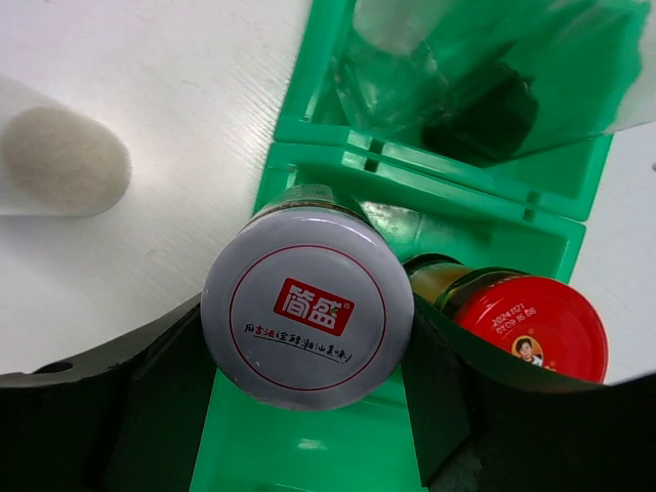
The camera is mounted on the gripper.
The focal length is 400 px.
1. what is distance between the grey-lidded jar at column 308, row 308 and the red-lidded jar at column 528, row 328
Just about 9 cm.
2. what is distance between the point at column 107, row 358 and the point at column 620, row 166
Just about 36 cm.
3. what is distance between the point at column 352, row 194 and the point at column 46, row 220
Just about 21 cm.
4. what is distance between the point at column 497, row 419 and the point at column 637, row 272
Just about 33 cm.
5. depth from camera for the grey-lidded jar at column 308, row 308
Looks like 11 cm.
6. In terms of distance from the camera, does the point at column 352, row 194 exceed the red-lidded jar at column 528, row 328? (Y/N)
Y
